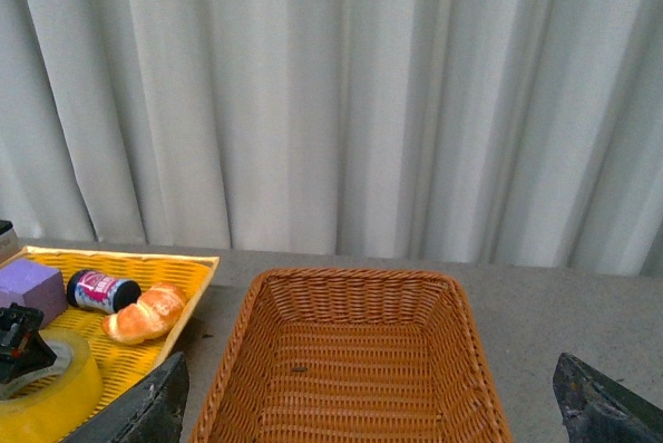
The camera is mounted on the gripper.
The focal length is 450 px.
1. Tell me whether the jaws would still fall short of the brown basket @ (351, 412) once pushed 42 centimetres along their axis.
no
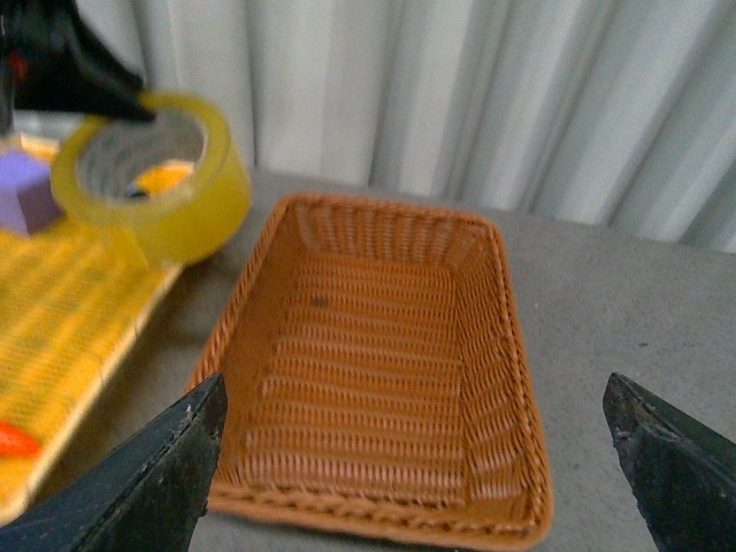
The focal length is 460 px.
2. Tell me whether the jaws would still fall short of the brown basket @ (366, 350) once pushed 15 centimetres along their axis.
yes
